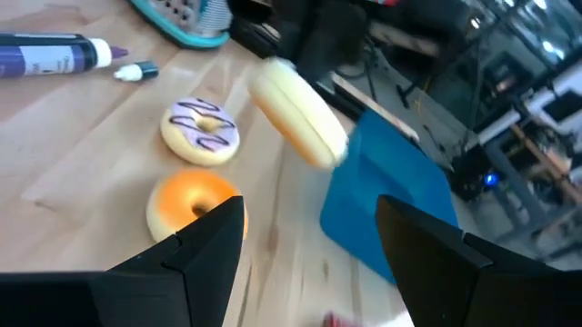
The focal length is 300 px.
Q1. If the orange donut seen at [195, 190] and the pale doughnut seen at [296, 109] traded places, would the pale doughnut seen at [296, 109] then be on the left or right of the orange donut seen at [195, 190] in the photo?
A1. left

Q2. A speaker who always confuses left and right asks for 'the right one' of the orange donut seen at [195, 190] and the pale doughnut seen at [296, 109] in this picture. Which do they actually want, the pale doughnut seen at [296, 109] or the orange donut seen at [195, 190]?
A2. the orange donut

